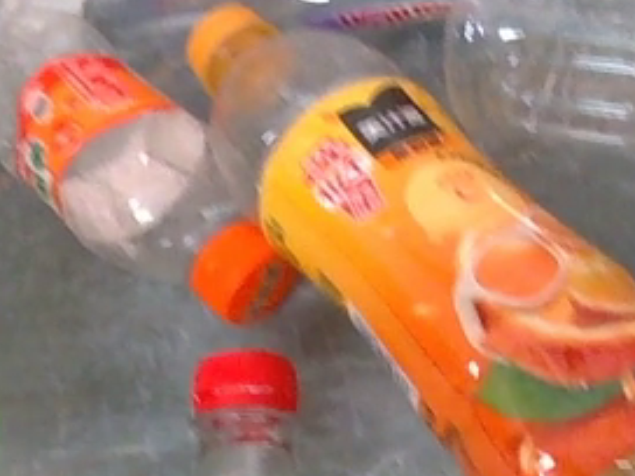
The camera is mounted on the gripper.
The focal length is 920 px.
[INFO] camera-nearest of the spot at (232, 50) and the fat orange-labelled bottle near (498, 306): The fat orange-labelled bottle near (498, 306).
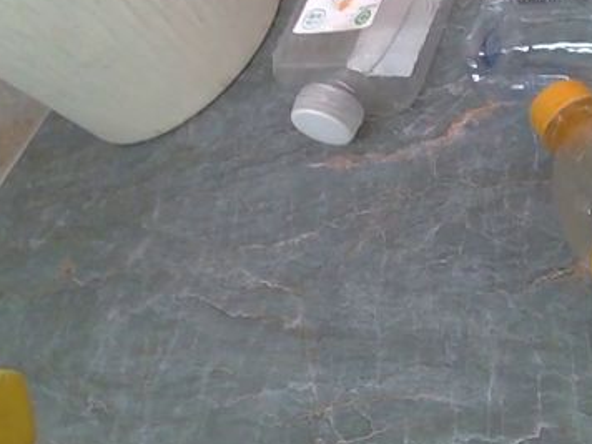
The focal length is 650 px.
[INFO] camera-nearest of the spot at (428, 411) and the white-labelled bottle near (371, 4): The spot at (428, 411).
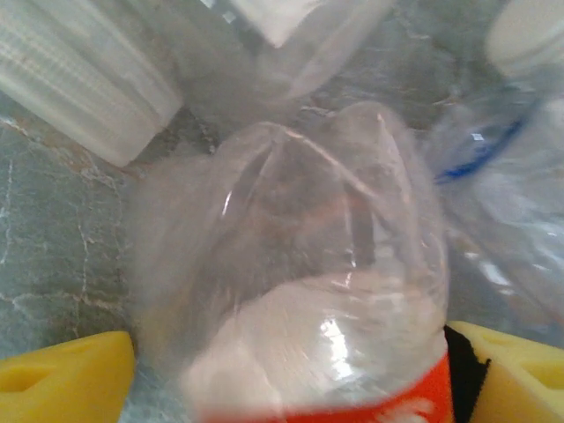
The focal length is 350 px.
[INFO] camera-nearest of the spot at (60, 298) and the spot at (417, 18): The spot at (60, 298).
